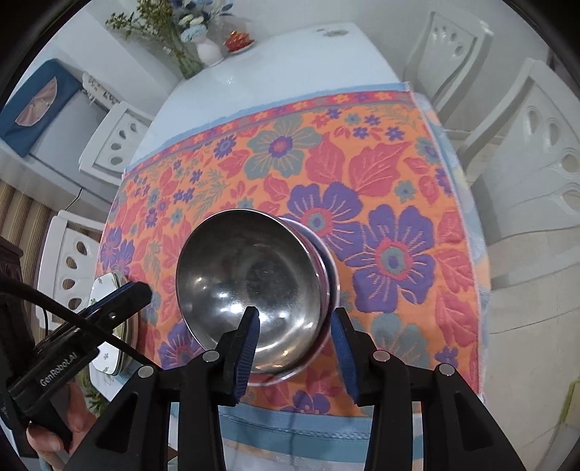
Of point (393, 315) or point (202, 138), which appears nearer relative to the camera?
point (393, 315)

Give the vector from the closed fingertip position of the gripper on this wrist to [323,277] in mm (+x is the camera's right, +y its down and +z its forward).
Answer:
(19, -23, 16)

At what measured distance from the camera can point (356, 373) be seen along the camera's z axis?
71mm

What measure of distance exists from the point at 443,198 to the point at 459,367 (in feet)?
0.61

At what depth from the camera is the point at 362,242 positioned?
0.753ft

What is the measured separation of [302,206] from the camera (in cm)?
26.8

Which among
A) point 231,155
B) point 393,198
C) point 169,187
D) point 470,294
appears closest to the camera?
point 470,294

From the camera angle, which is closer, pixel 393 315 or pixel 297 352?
pixel 297 352

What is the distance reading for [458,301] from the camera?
0.587 feet

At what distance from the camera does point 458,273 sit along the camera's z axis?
18.6 centimetres

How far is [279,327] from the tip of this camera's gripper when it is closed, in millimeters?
40

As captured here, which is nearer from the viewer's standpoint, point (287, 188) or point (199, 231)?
point (199, 231)

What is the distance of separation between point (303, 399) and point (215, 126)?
501 mm

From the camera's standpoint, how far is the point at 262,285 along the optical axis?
0.17 m

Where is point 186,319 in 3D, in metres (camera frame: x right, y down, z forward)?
(-0.086, 0.051, 0.163)

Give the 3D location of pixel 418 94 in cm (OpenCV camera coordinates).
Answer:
(23.3, -30.0, 27.9)

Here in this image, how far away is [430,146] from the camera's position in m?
0.23

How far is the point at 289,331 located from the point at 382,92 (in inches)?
15.71

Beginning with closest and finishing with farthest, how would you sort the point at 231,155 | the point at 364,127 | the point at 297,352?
the point at 297,352 < the point at 364,127 < the point at 231,155

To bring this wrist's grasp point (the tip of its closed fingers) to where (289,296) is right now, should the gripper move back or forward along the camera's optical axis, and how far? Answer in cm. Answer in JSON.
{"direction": "forward", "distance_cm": 3.6}

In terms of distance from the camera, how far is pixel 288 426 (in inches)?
7.65

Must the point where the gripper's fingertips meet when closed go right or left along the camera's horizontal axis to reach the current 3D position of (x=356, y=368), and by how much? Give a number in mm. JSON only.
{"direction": "right", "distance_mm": 23}

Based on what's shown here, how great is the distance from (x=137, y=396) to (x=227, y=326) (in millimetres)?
118

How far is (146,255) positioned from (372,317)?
0.37m

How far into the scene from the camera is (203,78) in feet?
1.88

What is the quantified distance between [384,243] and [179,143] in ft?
1.57

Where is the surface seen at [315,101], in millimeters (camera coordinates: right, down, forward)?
(43, -278, 327)
